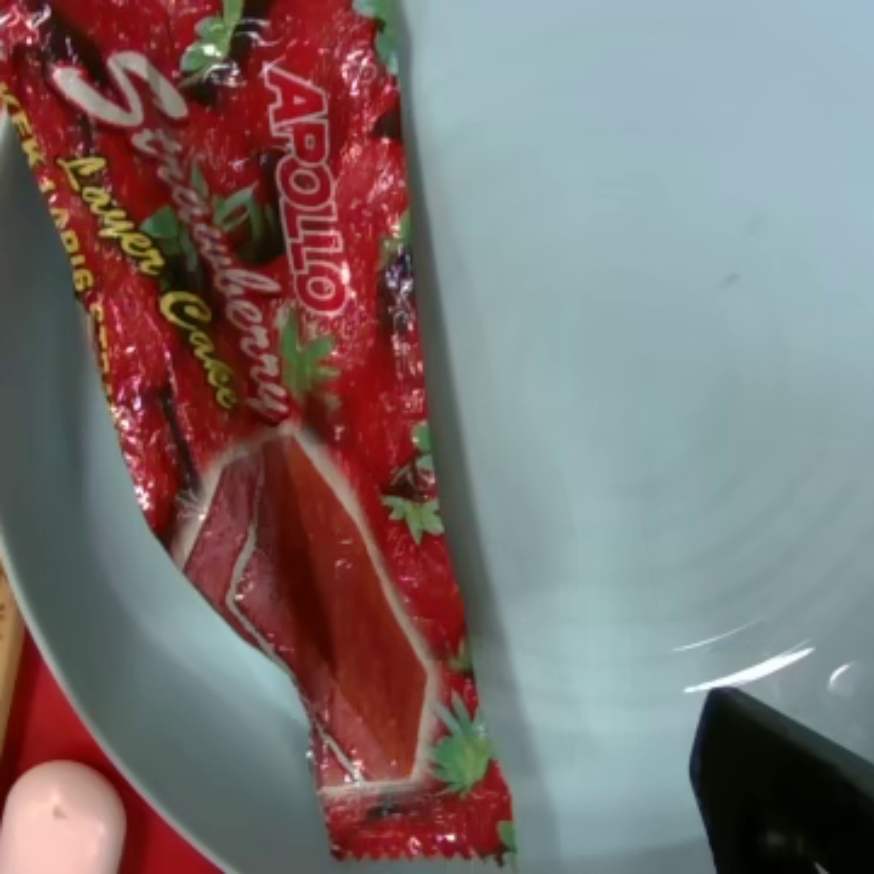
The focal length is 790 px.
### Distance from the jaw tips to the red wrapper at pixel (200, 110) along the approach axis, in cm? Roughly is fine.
4 cm.

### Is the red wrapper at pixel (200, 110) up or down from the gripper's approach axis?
Up.

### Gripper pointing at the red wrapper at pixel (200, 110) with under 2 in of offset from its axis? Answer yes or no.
No.

